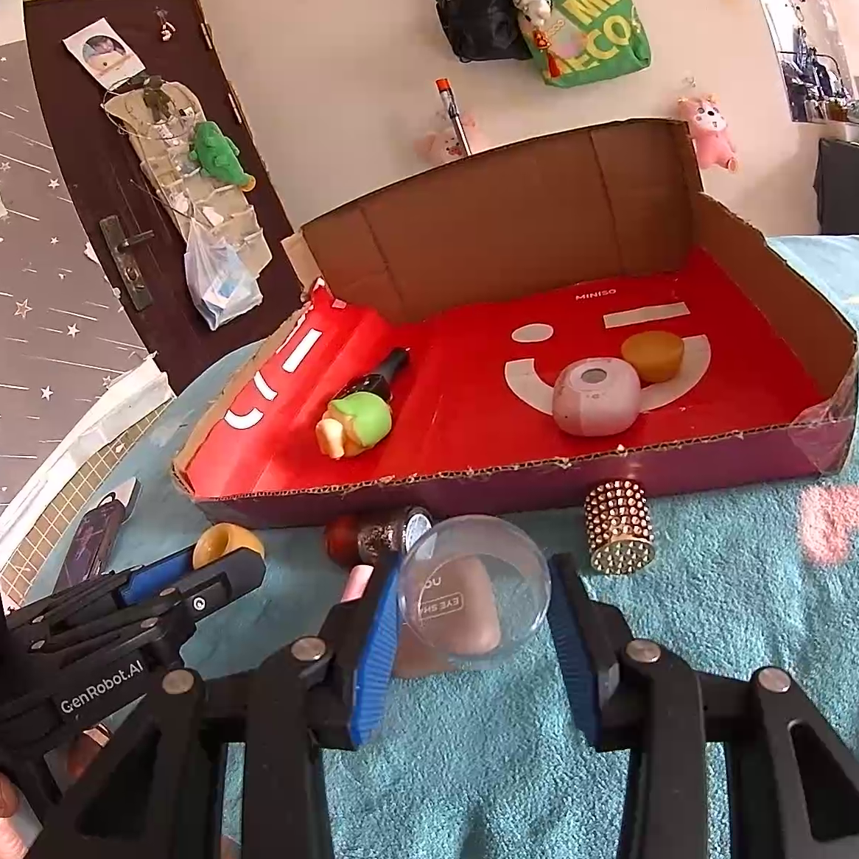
more remote of the cardboard tray at 592,233 and the teal blanket at 465,759 - the cardboard tray
the gold studded cylinder at 617,506 depth value - 6.5 inches
real length of the gold studded cylinder at 617,506 - 1.4 inches
the green-and-yellow toy at 216,154 camera depth - 35.4 inches
